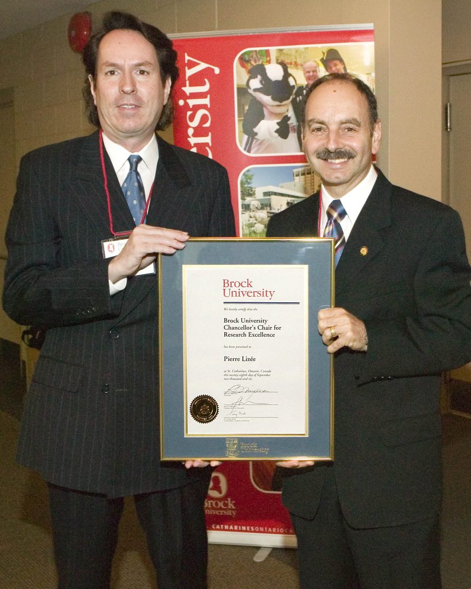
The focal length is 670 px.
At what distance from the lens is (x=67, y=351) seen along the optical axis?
5.59ft

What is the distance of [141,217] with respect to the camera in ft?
5.67

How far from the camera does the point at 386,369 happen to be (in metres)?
1.58

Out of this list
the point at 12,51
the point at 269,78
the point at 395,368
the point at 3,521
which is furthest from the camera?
the point at 12,51

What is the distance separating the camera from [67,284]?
1613 millimetres

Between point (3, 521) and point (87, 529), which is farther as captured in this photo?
point (3, 521)

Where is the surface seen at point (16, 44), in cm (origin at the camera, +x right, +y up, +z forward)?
(-205, 234, 627)

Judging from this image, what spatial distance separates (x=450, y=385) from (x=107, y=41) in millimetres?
4280

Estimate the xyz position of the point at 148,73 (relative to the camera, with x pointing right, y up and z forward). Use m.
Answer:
(-0.23, 0.58, 1.75)

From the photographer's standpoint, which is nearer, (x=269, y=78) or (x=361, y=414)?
(x=361, y=414)

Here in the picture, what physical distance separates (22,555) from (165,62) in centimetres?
238

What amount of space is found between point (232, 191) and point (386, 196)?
1.22 meters

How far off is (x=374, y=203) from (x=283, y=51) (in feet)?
4.16

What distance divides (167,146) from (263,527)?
1920mm

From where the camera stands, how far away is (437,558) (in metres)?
1.68

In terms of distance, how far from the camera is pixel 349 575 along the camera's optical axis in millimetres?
1766

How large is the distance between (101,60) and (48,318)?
685 mm

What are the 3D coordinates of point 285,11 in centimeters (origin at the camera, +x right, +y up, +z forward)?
(27, 151, 357)

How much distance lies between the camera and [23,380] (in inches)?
244

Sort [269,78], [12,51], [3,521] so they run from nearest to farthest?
[269,78] → [3,521] → [12,51]

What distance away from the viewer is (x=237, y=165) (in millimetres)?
2775

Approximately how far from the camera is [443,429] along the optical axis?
15.4 feet

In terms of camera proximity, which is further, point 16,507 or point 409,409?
point 16,507
